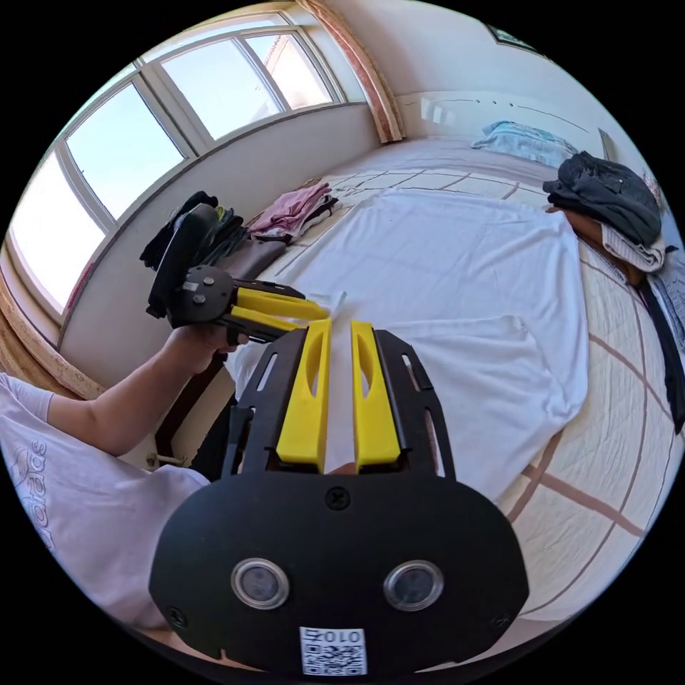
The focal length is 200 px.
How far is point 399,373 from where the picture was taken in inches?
3.37

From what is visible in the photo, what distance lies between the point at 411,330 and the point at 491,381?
10.8 centimetres

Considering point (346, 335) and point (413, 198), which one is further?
point (413, 198)

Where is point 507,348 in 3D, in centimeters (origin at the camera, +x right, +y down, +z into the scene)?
(18.1, -0.1, 17.7)

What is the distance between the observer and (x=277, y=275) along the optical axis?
0.421 metres

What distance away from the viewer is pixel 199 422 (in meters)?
1.125

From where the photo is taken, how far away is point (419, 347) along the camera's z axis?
219 mm

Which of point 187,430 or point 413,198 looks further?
point 187,430

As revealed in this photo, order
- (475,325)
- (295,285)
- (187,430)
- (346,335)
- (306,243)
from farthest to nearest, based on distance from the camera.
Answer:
1. (187,430)
2. (306,243)
3. (295,285)
4. (346,335)
5. (475,325)

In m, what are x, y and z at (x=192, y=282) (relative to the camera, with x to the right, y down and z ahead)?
(-0.159, -0.071, 0.167)

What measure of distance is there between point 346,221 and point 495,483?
0.567m

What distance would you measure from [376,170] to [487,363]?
3.317 ft

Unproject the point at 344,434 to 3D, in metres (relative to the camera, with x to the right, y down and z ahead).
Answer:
(0.001, 0.091, 0.202)

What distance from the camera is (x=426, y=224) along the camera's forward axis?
340mm

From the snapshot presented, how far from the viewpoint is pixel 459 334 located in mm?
207

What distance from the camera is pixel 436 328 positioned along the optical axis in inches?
8.70

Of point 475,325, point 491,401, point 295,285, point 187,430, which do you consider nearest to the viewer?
point 491,401

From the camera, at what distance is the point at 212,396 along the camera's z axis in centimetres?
119.5

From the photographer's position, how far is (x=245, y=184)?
81.7 cm

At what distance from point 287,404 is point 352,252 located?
35.6 centimetres

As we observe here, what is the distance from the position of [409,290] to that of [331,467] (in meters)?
0.244

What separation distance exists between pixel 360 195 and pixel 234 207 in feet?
2.562

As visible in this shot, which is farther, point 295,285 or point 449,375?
point 295,285
